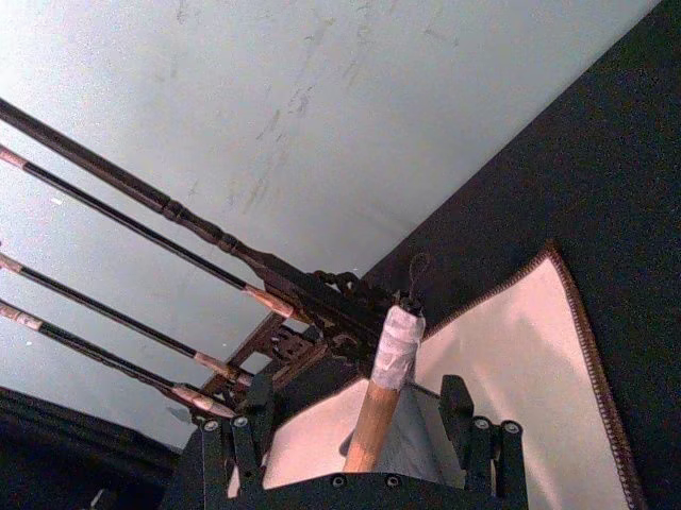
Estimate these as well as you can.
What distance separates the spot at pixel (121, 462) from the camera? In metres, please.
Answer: Estimated at 0.969 m.
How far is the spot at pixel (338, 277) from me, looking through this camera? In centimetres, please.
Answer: It's roughly 32.1 cm from the lens.
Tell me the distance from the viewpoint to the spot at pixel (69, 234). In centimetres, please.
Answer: Its depth is about 55.2 cm.
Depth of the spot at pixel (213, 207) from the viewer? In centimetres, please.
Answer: About 48.0 cm from the camera.
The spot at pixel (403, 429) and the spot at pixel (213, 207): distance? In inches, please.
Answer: The distance is about 13.9 in.
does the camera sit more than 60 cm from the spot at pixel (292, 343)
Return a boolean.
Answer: False
